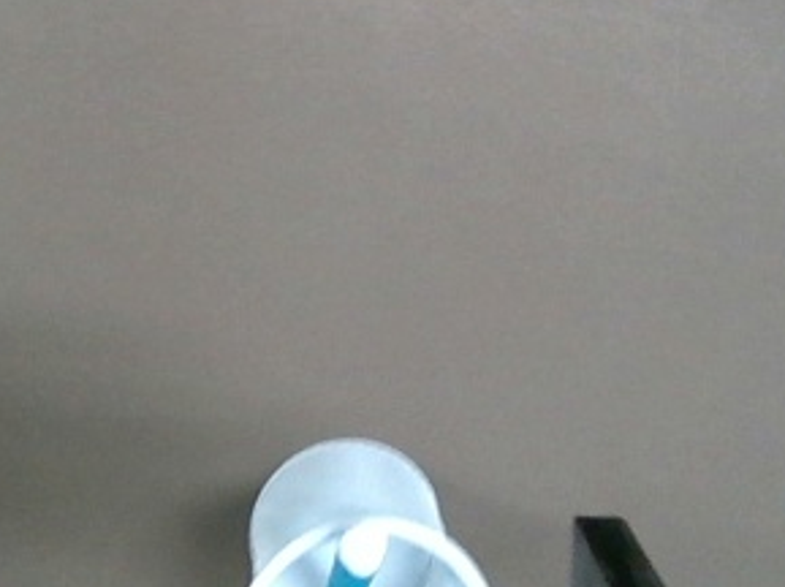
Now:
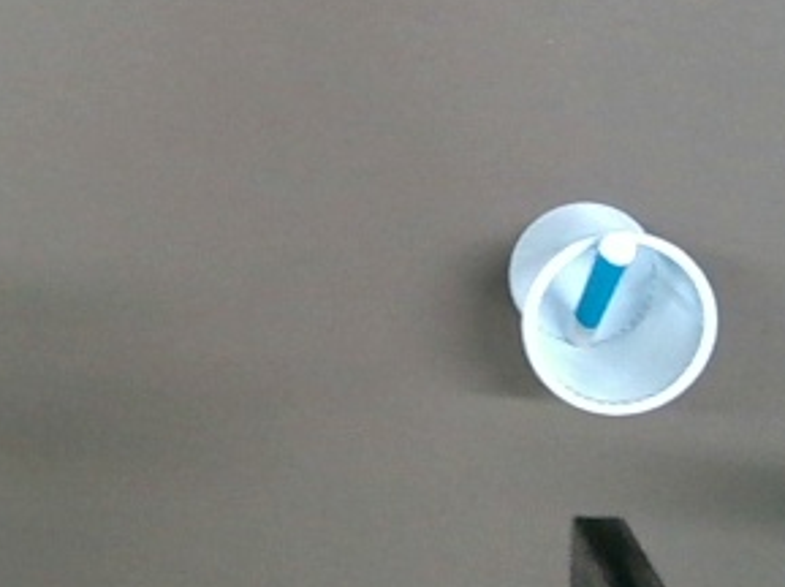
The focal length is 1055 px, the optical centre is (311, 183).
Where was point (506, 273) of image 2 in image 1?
[246, 528]
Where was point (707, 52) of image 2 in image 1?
[508, 257]
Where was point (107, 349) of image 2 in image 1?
out of view
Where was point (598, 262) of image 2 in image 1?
[333, 569]
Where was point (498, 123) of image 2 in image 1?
[241, 334]
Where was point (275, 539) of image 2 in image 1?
out of view
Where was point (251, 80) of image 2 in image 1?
out of view
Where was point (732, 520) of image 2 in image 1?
out of view
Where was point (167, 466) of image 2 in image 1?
out of view
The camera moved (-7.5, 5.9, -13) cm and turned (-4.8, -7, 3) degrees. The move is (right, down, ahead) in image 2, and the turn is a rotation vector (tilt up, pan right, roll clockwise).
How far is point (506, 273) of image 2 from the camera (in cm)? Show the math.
Same point in image 1: (246, 528)
Lens distortion: small
With the camera's turn undone = (246, 528) rotated by (4.8, 7, -3) degrees = (391, 432)
Shift in y = 432 - 273 = 159 px
Pixels from centre = 432 - 183 = 249 px
Depth = (focal length * move down - pixels from centre * move ahead) / shift = (1055 * 5.9 - 249 * (-13)) / 159 = (6224.5 - (-3237)) / 159 = 9461.5 / 159 = 59.5 cm
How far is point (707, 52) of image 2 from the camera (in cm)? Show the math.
Same point in image 1: (508, 257)
Lens distortion: small
With the camera's turn undone = (508, 257) rotated by (4.8, 7, -3) degrees = (646, 155)
Shift in y = 155 - 52 = 103 px
Pixels from centre = 155 - 183 = -28 px
Depth = (focal length * move down - pixels from centre * move ahead) / shift = (1055 * 5.9 - (-28) * (-13)) / 103 = (6224.5 - 364) / 103 = 5860.5 / 103 = 56.9 cm
